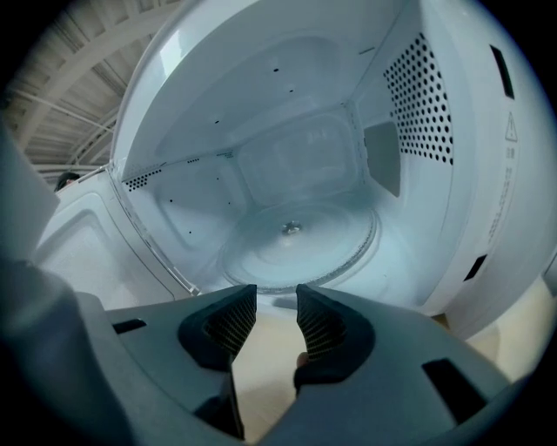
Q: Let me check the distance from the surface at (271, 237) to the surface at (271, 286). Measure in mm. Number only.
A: 104
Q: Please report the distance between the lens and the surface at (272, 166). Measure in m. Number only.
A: 0.306
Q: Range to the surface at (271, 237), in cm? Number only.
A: 23.2
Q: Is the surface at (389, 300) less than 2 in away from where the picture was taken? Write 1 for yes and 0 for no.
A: 0
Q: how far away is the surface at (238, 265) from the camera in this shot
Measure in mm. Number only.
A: 192
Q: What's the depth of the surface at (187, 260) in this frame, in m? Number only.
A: 0.185
